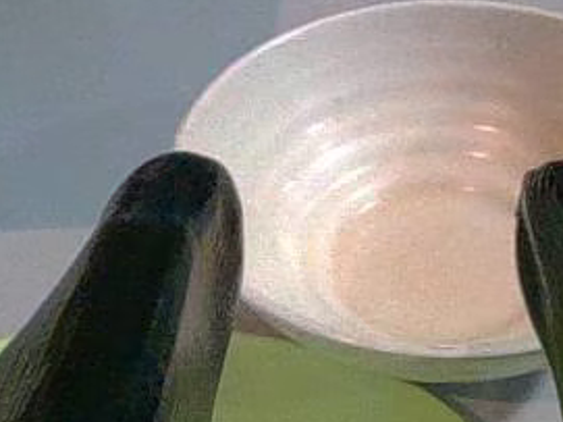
> Determine whether the spot at pixel column 296, row 194 is positioned at a distance of less than 40 centimeters from the camera.
A. No
B. Yes
B
> Determine whether the spot at pixel column 532, row 100 is positioned at a distance of less than 50 centimeters from the camera.
A. No
B. Yes
B
> Determine whether the spot at pixel column 520, row 100 is positioned at a distance of less than 50 centimeters from the camera.
A. Yes
B. No
A
> Determine whether the spot at pixel column 300, row 252 is positioned at a distance of less than 50 centimeters from the camera.
A. Yes
B. No
A
> Determine whether the spot at pixel column 499, row 82 is positioned at a distance of less than 20 centimeters from the camera.
A. No
B. Yes
A
> Determine whether the spot at pixel column 327, row 273 is positioned at a distance of less than 60 centimeters from the camera.
A. No
B. Yes
B
> depth of the spot at pixel column 350, row 314
A. 12.8 centimeters
B. 26.5 centimeters
C. 6.2 centimeters
D. 3.0 centimeters
B
